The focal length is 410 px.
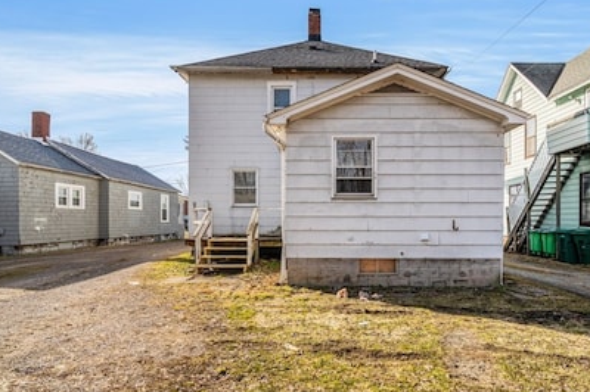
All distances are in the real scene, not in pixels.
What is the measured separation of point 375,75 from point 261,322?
556 cm

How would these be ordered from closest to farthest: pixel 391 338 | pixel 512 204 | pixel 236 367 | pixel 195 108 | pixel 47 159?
pixel 236 367 → pixel 391 338 → pixel 195 108 → pixel 512 204 → pixel 47 159

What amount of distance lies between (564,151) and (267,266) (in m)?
11.3

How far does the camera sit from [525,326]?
5.91m

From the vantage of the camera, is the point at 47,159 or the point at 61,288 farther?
the point at 47,159

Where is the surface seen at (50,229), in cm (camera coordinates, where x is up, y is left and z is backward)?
(-166, 1161, -2050)

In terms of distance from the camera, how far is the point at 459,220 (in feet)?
28.5

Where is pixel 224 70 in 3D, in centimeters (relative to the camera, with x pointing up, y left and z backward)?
(411, 225, -1407)

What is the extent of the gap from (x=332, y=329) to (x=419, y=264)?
3.67 m

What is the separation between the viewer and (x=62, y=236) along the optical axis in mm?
21261

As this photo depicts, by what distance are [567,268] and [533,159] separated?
24.8 ft

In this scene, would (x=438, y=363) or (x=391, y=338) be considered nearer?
(x=438, y=363)

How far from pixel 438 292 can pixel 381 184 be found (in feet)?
8.45

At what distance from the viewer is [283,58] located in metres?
14.9

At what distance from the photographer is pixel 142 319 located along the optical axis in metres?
6.71

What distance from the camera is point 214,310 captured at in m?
7.20

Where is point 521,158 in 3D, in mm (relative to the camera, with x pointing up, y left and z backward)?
(1843, -11323, -20050)

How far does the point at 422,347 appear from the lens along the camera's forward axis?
5039mm

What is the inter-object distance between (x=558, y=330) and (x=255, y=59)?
40.5ft

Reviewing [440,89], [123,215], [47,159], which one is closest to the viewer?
[440,89]

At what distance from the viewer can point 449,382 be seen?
3.94 meters

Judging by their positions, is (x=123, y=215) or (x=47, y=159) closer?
(x=47, y=159)

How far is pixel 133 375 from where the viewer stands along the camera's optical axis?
4351 millimetres
